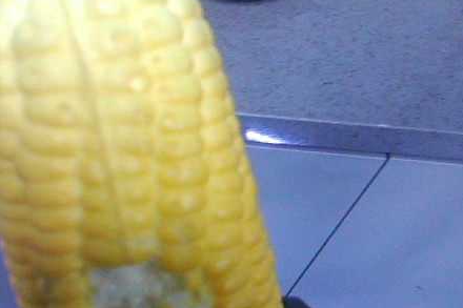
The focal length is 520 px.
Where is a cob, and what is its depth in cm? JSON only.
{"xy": [119, 180], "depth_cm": 7.9}
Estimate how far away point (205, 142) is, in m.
0.083
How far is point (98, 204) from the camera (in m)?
0.079
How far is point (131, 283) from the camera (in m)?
0.083
